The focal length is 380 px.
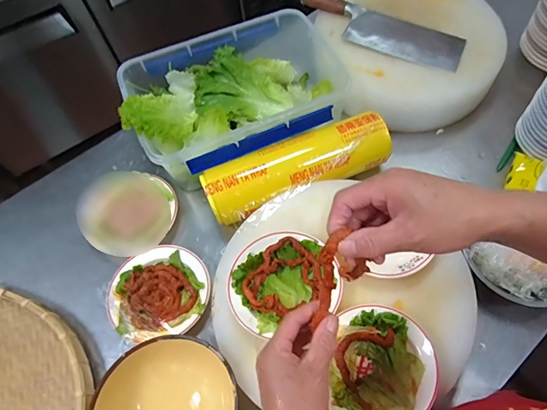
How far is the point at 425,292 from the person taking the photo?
515 mm

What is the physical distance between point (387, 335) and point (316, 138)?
0.339 m

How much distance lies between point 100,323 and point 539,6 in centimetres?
100.9

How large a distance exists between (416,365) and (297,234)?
0.239 metres

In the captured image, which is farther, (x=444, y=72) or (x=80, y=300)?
(x=444, y=72)

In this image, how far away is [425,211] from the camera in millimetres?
260

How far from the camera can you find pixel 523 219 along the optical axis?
9.86 inches

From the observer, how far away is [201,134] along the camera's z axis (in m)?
0.668

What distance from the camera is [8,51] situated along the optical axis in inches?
61.38

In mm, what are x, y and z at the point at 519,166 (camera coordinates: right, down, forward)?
(444, -69, 646)

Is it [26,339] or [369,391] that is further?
[26,339]

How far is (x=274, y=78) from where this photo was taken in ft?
2.517

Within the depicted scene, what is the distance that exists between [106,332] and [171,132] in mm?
328

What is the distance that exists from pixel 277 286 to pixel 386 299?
6.29 inches

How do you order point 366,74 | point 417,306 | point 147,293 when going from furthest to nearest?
point 366,74
point 147,293
point 417,306

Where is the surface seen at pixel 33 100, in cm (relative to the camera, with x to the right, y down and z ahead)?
(-93.2, -40.3, 166.6)

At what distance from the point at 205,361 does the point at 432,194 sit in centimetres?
39.3

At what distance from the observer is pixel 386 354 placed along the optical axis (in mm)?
467

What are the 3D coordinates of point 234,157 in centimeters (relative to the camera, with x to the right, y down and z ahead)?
(-6.1, -7.5, 65.1)

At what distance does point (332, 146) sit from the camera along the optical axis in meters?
0.641

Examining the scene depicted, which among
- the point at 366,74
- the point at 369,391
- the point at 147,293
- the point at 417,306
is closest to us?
the point at 369,391

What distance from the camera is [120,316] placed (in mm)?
583
